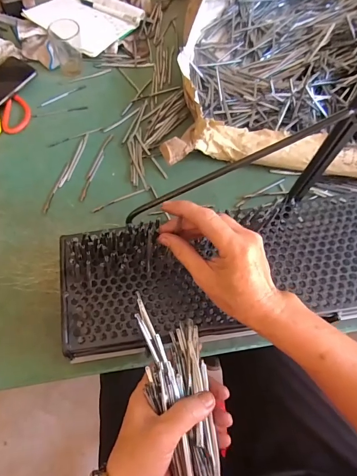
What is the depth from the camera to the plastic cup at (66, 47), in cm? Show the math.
Opposite edges: (63, 18), (67, 75)
Physical size across the line of sight ~ 11.4 cm
Apparent size = sqrt((67 - 63)**2 + (75 - 18)**2) = 57 px
Focal length ~ 330 px
Distance from the camera = focal length * physical size / apparent size = 330 * 11.4 / 57 = 66.0 cm
